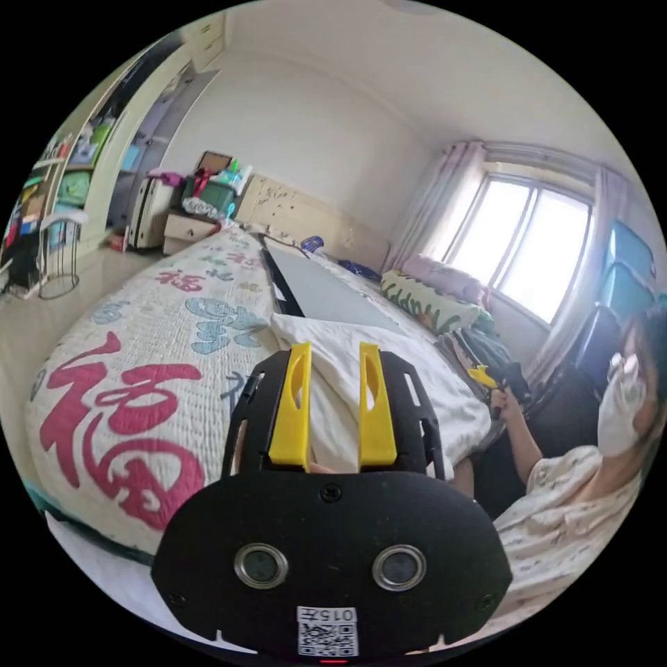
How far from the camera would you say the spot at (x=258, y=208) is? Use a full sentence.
In camera coordinates, the spot at (x=258, y=208) has a depth of 199 centimetres.

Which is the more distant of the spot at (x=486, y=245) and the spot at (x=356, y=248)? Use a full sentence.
As for the spot at (x=486, y=245) and the spot at (x=356, y=248), the farther away is the spot at (x=356, y=248).

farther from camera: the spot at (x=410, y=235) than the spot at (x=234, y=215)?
Yes.

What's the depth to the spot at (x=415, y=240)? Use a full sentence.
From the lens, the spot at (x=415, y=240) is about 236 centimetres away.

